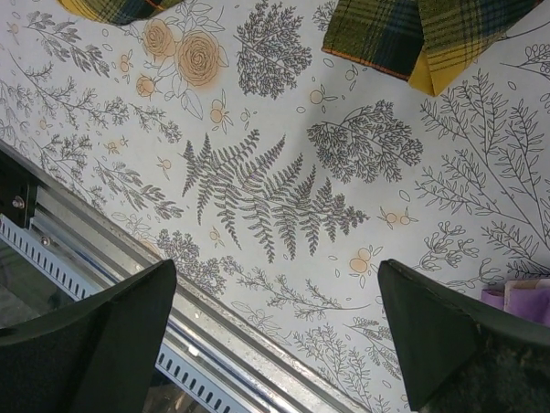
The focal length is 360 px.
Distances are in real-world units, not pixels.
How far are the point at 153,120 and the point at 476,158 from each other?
24.5 cm

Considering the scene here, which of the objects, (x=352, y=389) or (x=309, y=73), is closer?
(x=309, y=73)

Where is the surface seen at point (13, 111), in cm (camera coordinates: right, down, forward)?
(-27.7, -10.0, 38.0)

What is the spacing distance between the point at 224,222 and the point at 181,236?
51mm

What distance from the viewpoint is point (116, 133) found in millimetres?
326

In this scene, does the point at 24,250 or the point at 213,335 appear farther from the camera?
the point at 24,250

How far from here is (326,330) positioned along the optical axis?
11.23 inches

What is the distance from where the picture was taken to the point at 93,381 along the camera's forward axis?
83mm

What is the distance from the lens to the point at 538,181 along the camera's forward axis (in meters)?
0.200

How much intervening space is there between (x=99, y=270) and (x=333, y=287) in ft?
0.861

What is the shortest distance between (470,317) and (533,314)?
0.547 feet

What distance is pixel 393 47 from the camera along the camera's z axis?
20.5 centimetres

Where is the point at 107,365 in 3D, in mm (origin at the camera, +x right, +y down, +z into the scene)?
(-42, 40, 89)

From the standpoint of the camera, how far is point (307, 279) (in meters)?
0.280

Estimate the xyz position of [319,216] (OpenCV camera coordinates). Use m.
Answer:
(0.033, 0.007, 0.263)

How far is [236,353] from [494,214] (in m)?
0.247

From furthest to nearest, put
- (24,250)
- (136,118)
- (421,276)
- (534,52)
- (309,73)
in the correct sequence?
(24,250)
(136,118)
(309,73)
(534,52)
(421,276)

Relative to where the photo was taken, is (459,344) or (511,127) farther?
(511,127)

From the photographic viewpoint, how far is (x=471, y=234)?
0.222 metres

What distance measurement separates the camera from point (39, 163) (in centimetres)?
38.3

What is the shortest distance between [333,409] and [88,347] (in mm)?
281

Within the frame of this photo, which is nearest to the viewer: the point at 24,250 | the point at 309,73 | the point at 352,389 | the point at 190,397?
the point at 309,73

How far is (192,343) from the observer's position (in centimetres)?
35.5
